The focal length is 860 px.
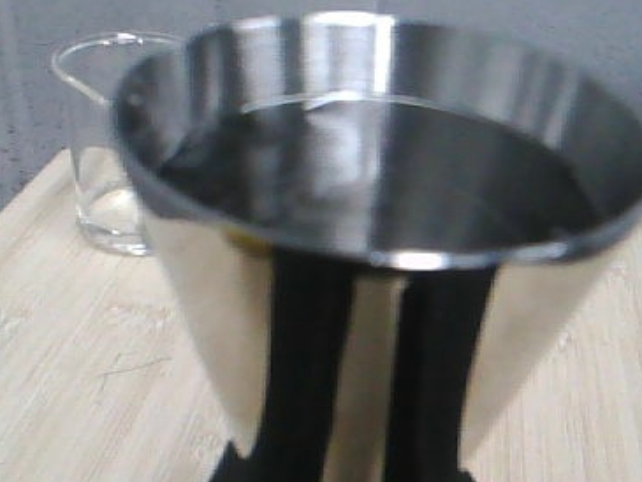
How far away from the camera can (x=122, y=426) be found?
224 mm

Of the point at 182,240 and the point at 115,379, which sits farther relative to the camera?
the point at 115,379

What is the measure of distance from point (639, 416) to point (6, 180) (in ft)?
0.864

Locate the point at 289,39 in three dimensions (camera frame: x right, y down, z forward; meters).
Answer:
(-0.004, -0.023, 0.100)

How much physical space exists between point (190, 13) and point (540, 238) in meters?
0.490

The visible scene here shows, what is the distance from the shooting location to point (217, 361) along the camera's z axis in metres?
0.079

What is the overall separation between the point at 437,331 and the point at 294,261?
1.3cm

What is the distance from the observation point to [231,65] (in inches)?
3.88

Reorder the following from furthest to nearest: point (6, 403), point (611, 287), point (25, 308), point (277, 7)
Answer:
point (277, 7) > point (611, 287) > point (25, 308) > point (6, 403)

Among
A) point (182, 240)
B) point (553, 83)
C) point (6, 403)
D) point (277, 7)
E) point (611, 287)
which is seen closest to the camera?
point (182, 240)

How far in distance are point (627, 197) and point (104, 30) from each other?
18.72 inches

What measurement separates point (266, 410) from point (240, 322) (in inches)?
0.45

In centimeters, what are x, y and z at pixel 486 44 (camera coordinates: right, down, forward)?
(1.9, -2.3, 10.1)

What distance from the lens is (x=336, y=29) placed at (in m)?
0.100

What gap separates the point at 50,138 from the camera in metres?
0.399

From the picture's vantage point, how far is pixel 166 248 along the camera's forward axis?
7.4 centimetres

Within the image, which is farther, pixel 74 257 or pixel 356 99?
pixel 74 257

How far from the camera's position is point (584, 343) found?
0.853ft

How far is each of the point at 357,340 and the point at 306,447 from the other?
18 millimetres

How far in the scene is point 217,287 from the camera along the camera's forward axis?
0.228ft

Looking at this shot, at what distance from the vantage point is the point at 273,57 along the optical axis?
0.100 meters

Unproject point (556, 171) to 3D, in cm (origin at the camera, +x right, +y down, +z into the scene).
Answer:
(2.7, -0.8, 9.8)
